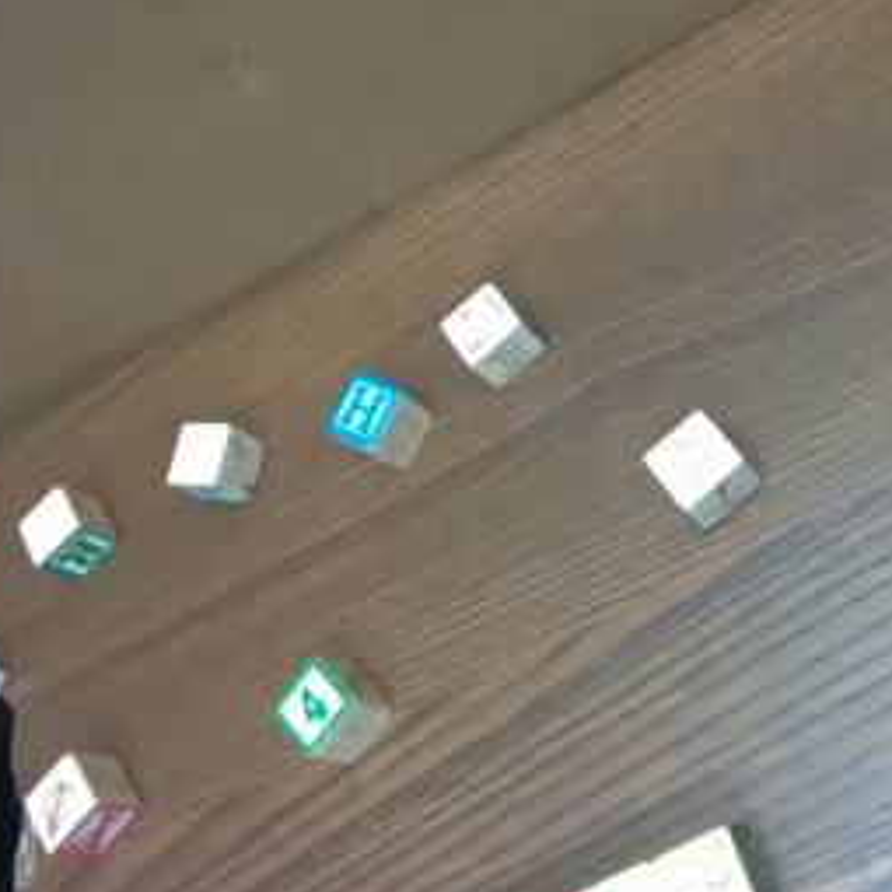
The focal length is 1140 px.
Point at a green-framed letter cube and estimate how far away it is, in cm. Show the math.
Position in the image: (334, 715)
Edges: (295, 676), (364, 746)
Size in pixels = √((364 − 295)² + (746 − 676)²) = 98 px
Actual size ≈ 4.0 cm
Depth = focal length × actual size / size in pixels = 1140 × 4.0 / 98 = 46.5 cm
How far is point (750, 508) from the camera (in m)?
0.45
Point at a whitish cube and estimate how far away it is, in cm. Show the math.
Position in the image: (85, 806)
Edges: (48, 773), (118, 842)
Size in pixels = √((118 − 48)² + (842 − 773)²) = 98 px
Actual size ≈ 4.3 cm
Depth = focal length × actual size / size in pixels = 1140 × 4.3 / 98 = 50.0 cm
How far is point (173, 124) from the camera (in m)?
0.52
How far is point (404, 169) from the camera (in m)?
0.58
